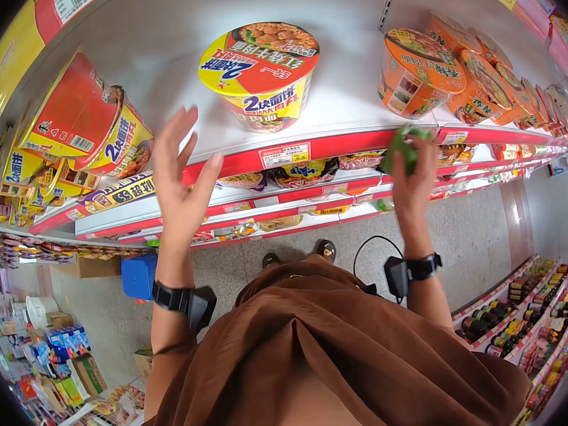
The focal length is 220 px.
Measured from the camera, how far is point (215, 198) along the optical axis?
1.911 feet

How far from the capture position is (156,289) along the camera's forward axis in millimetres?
249

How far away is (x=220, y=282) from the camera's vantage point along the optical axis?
1266 millimetres

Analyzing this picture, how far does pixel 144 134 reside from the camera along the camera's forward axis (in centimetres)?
26.8

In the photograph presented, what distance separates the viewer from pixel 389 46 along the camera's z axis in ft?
0.646

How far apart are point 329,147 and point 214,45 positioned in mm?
218

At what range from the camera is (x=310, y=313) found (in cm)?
14.5

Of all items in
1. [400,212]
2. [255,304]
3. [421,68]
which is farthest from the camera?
[400,212]

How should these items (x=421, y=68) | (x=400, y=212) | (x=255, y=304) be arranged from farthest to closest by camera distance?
1. (x=400, y=212)
2. (x=421, y=68)
3. (x=255, y=304)

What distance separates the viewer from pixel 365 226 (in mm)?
1298

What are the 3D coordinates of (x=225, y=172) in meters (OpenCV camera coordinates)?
(-0.086, -0.059, 0.307)

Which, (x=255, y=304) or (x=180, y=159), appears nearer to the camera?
(x=255, y=304)

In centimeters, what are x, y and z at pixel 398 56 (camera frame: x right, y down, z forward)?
(14.4, -19.7, 19.5)

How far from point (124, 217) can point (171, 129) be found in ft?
2.255

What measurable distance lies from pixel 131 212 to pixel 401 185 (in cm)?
83.6

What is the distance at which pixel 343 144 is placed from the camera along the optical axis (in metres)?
0.306

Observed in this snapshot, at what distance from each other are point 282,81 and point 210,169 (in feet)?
0.387

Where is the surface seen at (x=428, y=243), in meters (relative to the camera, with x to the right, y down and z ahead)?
(0.227, 0.049, 0.286)

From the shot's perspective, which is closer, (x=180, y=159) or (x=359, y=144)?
(x=180, y=159)

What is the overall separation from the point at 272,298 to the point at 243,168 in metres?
0.205

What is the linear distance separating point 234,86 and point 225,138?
0.376 ft

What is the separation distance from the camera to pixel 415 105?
0.248 metres
